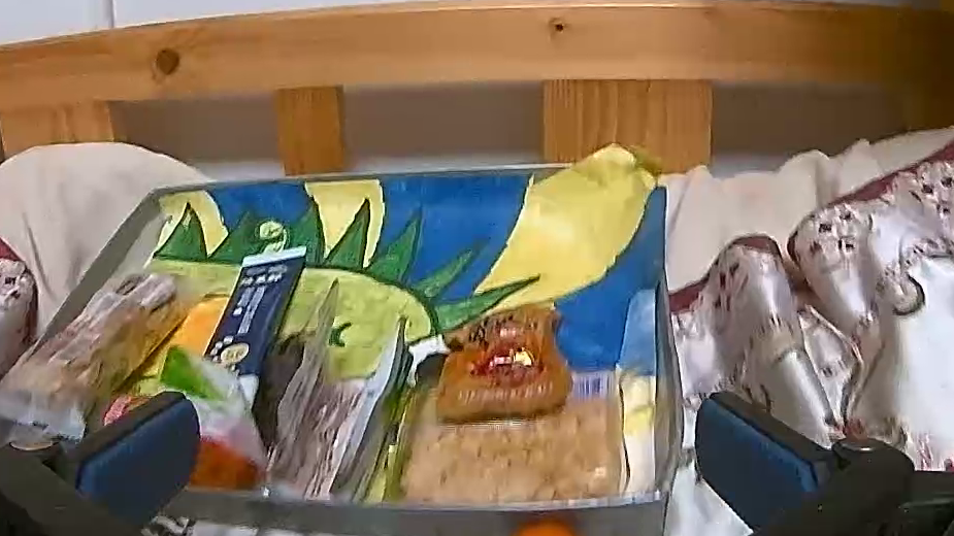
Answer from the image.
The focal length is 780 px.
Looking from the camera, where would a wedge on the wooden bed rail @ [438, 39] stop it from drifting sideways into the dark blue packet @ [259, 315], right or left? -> left
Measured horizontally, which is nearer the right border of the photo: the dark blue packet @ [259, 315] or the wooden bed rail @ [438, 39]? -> the wooden bed rail
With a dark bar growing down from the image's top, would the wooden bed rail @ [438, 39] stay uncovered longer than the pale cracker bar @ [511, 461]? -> no
